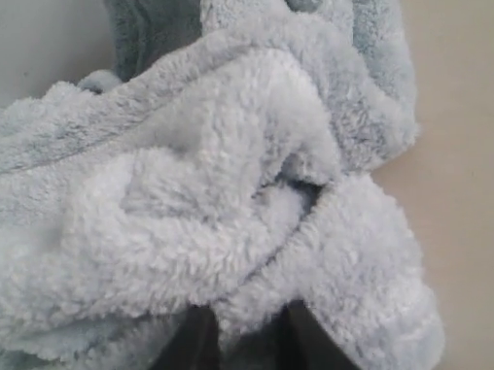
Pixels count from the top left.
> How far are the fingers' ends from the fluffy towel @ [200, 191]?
3.9 cm
